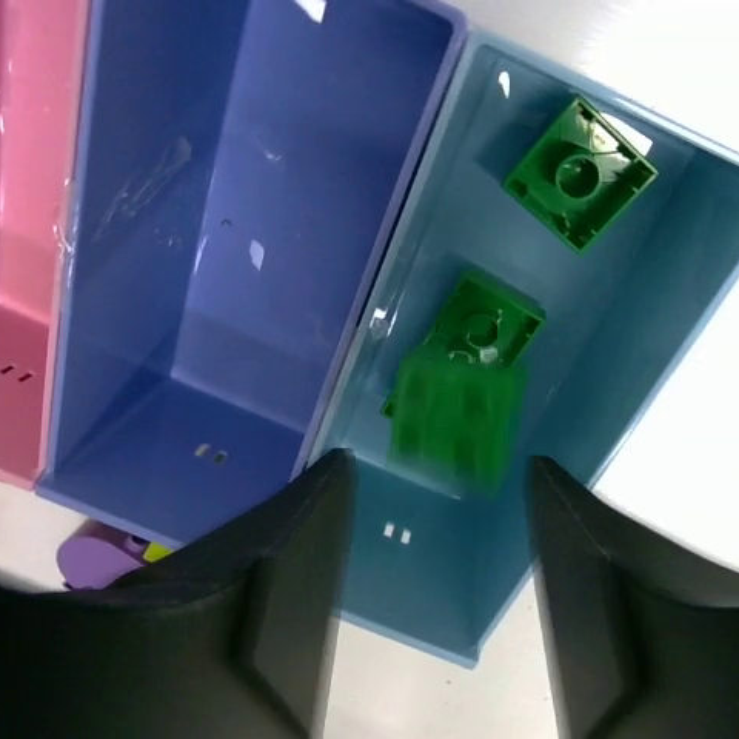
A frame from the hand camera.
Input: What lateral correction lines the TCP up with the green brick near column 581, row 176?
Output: Right by 1.7 inches.
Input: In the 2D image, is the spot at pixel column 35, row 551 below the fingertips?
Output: Yes.
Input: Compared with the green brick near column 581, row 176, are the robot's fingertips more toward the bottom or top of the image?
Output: Bottom.
